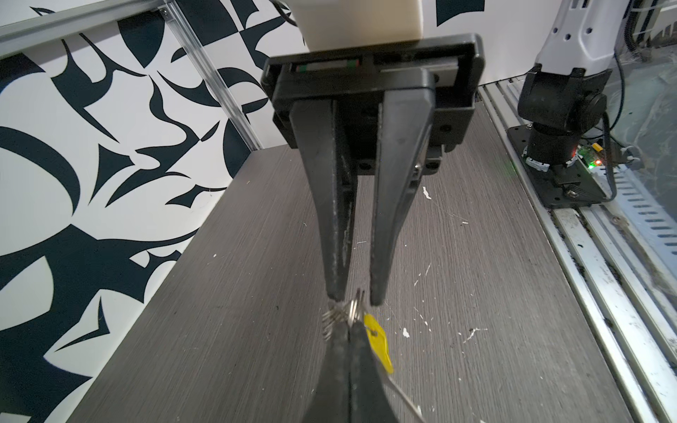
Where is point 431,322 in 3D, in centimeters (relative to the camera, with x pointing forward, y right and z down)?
(30.0, 10.7, 14.3)

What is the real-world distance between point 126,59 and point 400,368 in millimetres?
771

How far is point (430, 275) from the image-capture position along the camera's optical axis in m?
0.339

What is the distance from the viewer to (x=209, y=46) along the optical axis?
0.670m

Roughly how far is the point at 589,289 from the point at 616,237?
77 mm

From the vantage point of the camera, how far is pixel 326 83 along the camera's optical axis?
10.5 cm

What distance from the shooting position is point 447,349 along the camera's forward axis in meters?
0.276

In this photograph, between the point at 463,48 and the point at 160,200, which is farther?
the point at 160,200

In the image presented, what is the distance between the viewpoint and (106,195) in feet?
1.540

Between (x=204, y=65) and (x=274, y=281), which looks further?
(x=204, y=65)

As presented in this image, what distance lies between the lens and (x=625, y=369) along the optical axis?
22.3 centimetres

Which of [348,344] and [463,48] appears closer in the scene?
[348,344]

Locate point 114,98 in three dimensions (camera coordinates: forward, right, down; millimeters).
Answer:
(497, -493, -204)

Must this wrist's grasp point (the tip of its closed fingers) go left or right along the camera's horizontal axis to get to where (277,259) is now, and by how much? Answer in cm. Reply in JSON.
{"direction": "left", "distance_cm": 13.1}

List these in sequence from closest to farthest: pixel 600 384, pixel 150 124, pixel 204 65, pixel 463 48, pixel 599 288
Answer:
pixel 463 48, pixel 600 384, pixel 599 288, pixel 150 124, pixel 204 65

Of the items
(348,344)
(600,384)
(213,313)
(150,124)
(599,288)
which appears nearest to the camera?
(348,344)

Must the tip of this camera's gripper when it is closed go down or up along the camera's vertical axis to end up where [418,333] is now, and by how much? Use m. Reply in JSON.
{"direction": "down", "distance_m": 0.103}

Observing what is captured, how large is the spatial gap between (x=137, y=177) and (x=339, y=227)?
24.83 inches

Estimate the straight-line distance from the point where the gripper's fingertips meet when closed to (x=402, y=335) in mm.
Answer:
244

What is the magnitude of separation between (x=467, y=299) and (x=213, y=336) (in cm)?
39.1

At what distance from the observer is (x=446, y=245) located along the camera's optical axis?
1.189ft

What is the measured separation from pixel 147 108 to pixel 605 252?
87.7 centimetres

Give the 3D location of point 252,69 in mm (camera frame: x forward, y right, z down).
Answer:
(694, -277, -365)

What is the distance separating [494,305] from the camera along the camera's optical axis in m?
0.291

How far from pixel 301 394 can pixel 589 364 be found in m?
0.310

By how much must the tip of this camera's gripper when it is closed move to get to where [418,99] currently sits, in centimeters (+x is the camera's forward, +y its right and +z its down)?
(0.1, 2.9, -8.9)

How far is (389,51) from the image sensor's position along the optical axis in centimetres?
10.3
